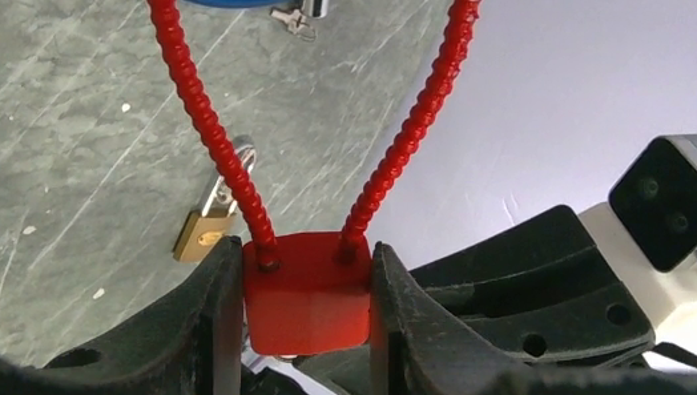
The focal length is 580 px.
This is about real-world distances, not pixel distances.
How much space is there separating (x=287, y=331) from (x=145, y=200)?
31.9 cm

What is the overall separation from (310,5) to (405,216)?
457 millimetres

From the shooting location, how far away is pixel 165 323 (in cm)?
9.0

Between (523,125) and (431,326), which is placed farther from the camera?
(523,125)

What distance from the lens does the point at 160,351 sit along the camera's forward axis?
7.8 centimetres

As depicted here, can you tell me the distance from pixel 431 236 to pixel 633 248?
609 millimetres

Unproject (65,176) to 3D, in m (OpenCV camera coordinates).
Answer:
(-0.175, -0.013, 0.350)

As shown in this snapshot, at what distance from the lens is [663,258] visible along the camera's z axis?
0.730 ft

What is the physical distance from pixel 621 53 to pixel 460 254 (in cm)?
65.6

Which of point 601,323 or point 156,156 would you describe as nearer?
point 601,323

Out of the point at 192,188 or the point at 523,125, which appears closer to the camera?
the point at 192,188

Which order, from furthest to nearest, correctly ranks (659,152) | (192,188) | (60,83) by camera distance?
(192,188), (60,83), (659,152)

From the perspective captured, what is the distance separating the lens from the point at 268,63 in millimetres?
470

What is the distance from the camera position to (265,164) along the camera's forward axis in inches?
21.96

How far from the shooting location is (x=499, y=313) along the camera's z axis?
22.3 cm

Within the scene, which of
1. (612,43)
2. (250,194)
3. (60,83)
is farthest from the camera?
(612,43)

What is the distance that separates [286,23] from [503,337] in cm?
34.1

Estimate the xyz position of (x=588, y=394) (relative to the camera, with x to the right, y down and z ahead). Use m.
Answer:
(0.014, 0.011, 0.034)

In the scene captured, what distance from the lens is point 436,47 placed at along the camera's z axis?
79.3 centimetres

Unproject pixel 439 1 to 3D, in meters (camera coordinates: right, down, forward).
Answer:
(0.114, -0.245, 0.716)

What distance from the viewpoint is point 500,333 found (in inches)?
7.82

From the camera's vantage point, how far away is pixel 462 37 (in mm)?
110

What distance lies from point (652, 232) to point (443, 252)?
0.609 m
